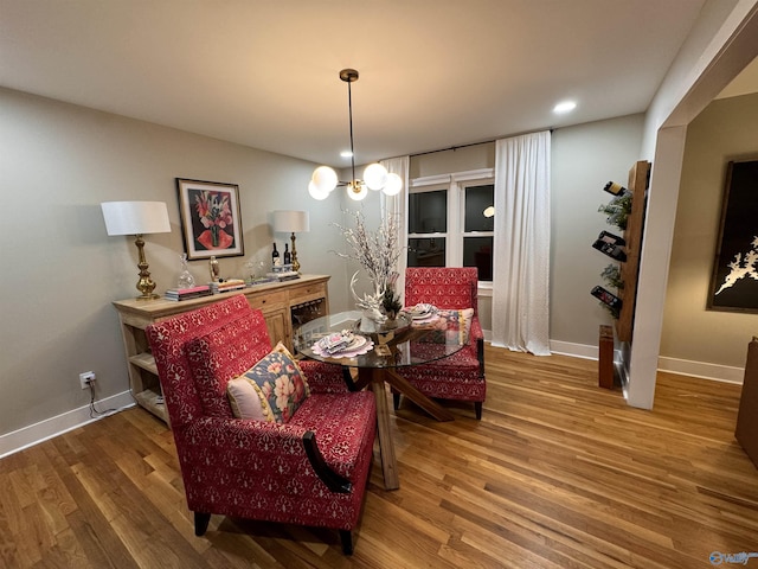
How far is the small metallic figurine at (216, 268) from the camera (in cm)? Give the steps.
Endpoints: (212, 255), (217, 282)
Real span ≈ 25.5 cm
Span in the image = √((217 - 212)² + (282 - 255)²) = 27 px
Focal length ≈ 300 px
Distance = focal length × real span / span in the image = 300 × 25.5 / 27 = 283.3 cm
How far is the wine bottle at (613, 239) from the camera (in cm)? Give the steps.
Endpoints: (599, 234), (625, 242)
Real span ≈ 23.7 cm
Span in the image = √((625 - 599)² + (242 - 234)²) = 27 px
Distance = focal length × real span / span in the image = 300 × 23.7 / 27 = 263.3 cm
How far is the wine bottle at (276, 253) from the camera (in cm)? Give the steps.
Endpoints: (275, 242), (276, 267)
Real span ≈ 29.5 cm
Span in the image = √((276 - 275)² + (267 - 242)²) = 25 px
Distance = focal length × real span / span in the image = 300 × 29.5 / 25 = 354.0 cm
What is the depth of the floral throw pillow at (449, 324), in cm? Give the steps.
Endpoints: (426, 339), (470, 339)
Real span ≈ 32.0 cm
Span in the image = 470 - 426 = 44 px
Distance = focal length × real span / span in the image = 300 × 32.0 / 44 = 218.2 cm
